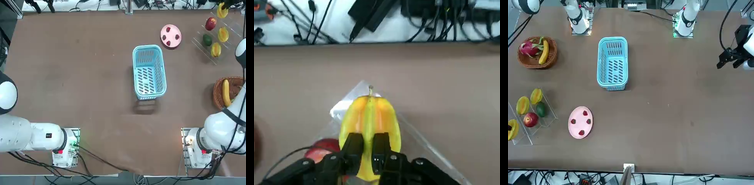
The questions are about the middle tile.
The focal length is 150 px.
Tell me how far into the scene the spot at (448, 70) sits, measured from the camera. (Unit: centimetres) 38 centimetres
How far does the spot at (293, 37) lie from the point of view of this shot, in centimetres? 40 centimetres
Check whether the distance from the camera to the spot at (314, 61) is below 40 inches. yes
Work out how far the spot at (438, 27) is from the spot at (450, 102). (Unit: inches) 8 inches
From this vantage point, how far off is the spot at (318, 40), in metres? 0.40 metres
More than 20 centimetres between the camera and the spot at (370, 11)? yes
